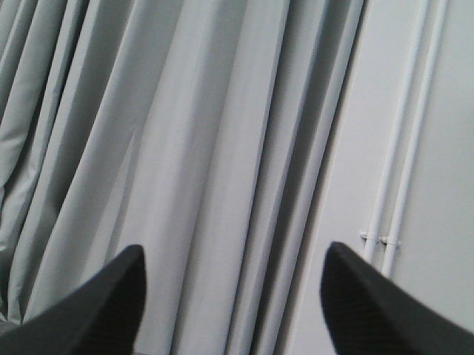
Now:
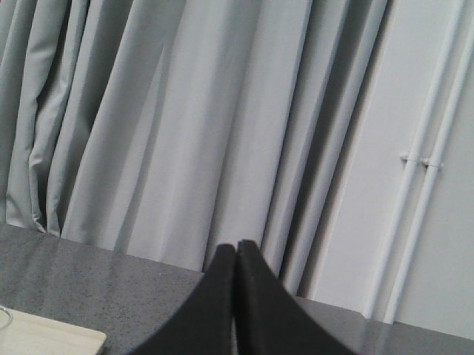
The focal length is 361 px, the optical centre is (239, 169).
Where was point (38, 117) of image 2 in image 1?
[5, 204]
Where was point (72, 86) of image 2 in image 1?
[41, 172]
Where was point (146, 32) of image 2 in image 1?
[117, 121]
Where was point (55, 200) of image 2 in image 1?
[18, 287]
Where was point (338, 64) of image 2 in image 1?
[298, 148]
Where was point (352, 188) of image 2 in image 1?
[317, 267]
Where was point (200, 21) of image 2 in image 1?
[169, 109]
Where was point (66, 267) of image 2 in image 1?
out of view
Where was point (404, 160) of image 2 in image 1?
[364, 239]
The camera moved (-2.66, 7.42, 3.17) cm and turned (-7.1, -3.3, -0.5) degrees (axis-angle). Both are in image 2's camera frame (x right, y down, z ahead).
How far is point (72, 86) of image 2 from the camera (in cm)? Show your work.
In image 1: (41, 172)
Lens distortion: small
Without the rotation = (41, 172) rotated by (7.1, 3.3, 0.5) degrees = (66, 126)
Parallax in y = 126 - 86 = 40 px
Pixels from centre = 126 - 169 = -43 px
Depth = (focal length × move down - pixels from centre × move ahead) / parallax = (361 × 7.42 - (-43) × 3.17) / 40 = (2678.62 - (-136.31)) / 40 = 2814.93 / 40 = 70.4 cm
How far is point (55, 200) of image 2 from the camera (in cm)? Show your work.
In image 1: (18, 287)
Lens distortion: small
Without the rotation = (18, 287) rotated by (7.1, 3.3, 0.5) degrees = (51, 235)
Parallax in y = 235 - 200 = 35 px
Pixels from centre = 235 - 169 = 66 px
Depth = (focal length × move down - pixels from centre × move ahead) / parallax = (361 × 7.42 - 66 × 3.17) / 35 = (2678.62 - 209.22) / 35 = 2469.4 / 35 = 70.6 cm
